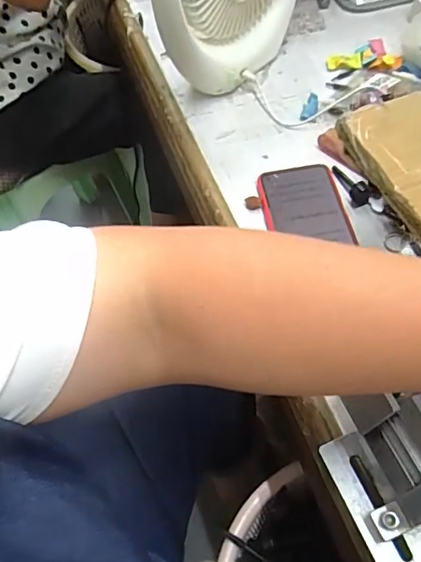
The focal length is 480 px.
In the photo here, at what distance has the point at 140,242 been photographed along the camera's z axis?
0.842 feet

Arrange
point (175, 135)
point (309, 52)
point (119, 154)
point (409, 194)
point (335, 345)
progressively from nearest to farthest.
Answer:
point (335, 345)
point (409, 194)
point (175, 135)
point (309, 52)
point (119, 154)

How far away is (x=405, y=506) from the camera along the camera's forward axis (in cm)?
27.8

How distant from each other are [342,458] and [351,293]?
0.553 ft

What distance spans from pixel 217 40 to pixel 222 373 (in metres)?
0.461

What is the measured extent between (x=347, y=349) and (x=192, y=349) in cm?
7.7

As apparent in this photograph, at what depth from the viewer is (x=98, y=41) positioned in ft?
3.710

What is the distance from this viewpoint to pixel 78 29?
1043mm

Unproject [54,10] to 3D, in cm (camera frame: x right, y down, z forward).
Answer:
(-26.3, -45.0, 92.1)

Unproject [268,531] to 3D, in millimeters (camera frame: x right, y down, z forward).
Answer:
(64, 279, 497)

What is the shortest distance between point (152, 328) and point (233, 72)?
44.9 centimetres

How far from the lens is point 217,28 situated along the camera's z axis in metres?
0.570

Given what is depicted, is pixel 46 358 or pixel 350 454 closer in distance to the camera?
pixel 46 358

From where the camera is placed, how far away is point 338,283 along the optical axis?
22.6 centimetres

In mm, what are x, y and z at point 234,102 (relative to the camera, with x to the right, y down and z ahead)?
(30, -203, 607)

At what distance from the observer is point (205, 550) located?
732mm

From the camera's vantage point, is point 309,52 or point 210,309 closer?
point 210,309

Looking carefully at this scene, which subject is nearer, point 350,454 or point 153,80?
point 350,454

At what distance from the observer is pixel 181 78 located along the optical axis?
61.6cm

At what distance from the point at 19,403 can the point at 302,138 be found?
0.451 m

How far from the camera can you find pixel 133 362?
248mm

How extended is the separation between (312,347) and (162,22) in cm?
45.1

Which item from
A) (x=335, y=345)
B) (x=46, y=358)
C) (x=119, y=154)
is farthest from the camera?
(x=119, y=154)
